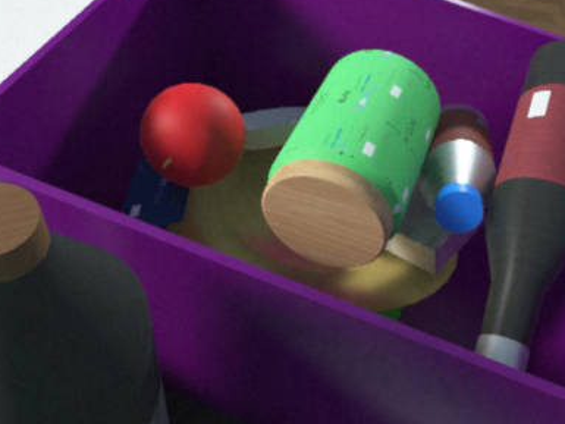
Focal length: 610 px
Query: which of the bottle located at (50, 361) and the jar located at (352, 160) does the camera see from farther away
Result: The jar
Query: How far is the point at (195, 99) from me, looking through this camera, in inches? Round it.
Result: 17 in
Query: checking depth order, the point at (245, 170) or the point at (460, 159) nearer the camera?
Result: The point at (460, 159)
